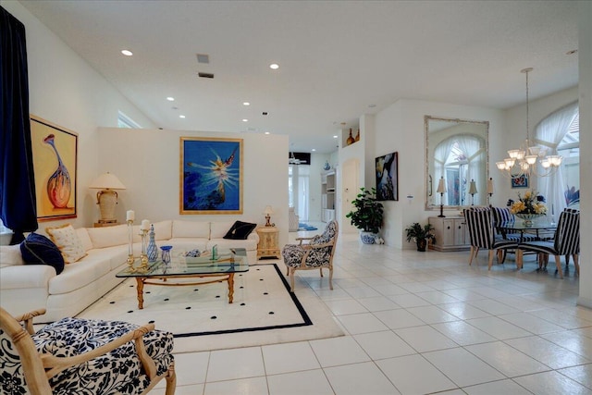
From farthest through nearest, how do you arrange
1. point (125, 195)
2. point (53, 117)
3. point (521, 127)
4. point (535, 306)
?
1. point (521, 127)
2. point (125, 195)
3. point (53, 117)
4. point (535, 306)

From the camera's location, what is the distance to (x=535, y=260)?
5.42 m

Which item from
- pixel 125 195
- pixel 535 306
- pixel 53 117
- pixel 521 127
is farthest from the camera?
pixel 521 127

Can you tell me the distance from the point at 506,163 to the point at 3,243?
790 centimetres

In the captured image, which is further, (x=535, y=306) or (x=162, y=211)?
(x=162, y=211)

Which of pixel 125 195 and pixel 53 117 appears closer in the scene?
pixel 53 117

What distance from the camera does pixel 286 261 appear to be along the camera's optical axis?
3.76 metres

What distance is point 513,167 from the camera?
671 centimetres

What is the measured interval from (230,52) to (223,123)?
4300 mm

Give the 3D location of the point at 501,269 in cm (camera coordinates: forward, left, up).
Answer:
(471, -356, -125)

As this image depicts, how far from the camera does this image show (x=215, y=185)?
583 cm

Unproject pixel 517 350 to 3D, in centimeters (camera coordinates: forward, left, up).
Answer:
(223, -181, -125)

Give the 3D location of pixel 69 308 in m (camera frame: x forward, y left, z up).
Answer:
(2.77, 2.30, -1.13)

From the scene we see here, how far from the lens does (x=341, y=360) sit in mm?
2098

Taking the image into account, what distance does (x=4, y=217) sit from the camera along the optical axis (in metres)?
2.99

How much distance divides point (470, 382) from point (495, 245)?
369cm

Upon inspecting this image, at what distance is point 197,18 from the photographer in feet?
11.3

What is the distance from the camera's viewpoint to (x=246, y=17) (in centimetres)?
341

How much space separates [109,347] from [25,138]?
328 centimetres

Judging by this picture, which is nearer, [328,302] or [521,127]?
[328,302]

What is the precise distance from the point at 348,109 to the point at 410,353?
6037 millimetres

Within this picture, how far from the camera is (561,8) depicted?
3.25m

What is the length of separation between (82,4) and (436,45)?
466 cm
